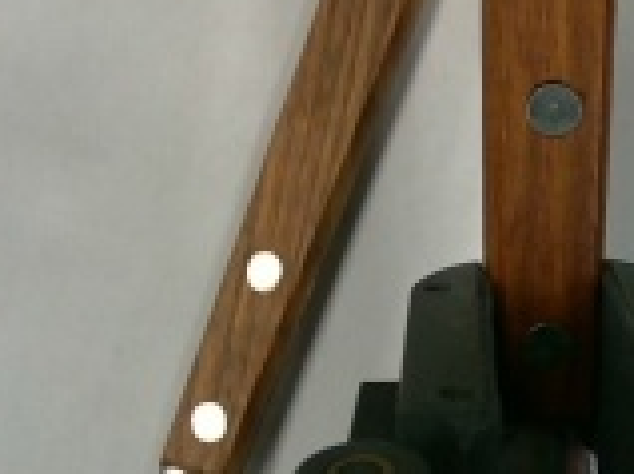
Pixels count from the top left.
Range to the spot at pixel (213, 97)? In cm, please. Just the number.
16.2
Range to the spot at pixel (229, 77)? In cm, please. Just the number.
16.2
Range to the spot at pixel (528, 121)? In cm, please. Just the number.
8.2
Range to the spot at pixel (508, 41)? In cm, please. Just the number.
8.1
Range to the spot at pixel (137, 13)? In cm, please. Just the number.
16.6
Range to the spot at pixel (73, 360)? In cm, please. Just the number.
16.6
